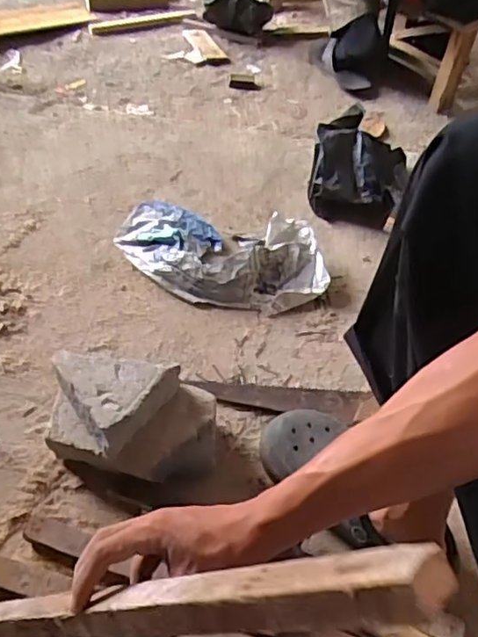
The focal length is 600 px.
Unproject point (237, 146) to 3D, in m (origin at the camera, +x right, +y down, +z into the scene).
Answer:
(-0.003, -0.352, 1.235)

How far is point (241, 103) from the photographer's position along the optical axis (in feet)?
4.736

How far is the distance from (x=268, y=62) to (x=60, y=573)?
1360mm

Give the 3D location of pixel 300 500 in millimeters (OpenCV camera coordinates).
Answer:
(43, 125, 413)

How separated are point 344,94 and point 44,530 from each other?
119.1 cm

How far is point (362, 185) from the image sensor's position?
3.584 feet

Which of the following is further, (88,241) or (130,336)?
(88,241)

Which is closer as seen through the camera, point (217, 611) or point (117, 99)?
point (217, 611)

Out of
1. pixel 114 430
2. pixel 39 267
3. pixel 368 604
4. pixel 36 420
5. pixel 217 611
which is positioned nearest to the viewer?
pixel 368 604

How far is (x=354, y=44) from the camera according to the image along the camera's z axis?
150.3 centimetres

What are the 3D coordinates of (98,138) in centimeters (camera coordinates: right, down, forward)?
(-29.0, -37.3, 125.2)

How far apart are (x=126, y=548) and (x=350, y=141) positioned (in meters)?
0.880

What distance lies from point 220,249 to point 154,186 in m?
0.216

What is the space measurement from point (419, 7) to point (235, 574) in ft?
4.329

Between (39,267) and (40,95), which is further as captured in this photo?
(40,95)

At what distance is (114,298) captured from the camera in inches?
38.08

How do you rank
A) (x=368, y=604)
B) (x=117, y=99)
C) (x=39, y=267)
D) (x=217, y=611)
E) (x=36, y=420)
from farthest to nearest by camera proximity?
(x=117, y=99), (x=39, y=267), (x=36, y=420), (x=217, y=611), (x=368, y=604)

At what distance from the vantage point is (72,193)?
112.8 cm

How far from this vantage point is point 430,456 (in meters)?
0.386

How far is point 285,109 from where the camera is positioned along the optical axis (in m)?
1.413

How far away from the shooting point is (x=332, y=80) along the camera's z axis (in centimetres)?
150.5

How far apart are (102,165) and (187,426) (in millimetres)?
644

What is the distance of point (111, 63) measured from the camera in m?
1.532
